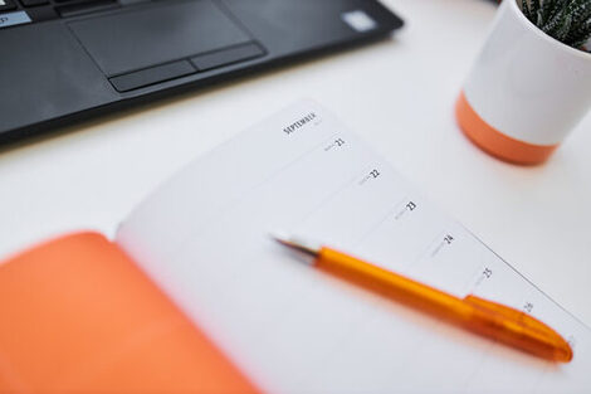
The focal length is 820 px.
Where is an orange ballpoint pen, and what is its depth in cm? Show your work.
Pixel: (443, 302)
Opposite edges: (274, 237), (571, 353)
Span in the image = sqrt((571 - 274)**2 + (353 - 237)**2) = 319 px
Actual span ~ 13.2 cm
Depth = focal length * actual span / span in the image = 820 * 13.2 / 319 = 33.9 cm
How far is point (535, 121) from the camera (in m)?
0.415
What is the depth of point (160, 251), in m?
0.330
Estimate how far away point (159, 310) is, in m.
0.312
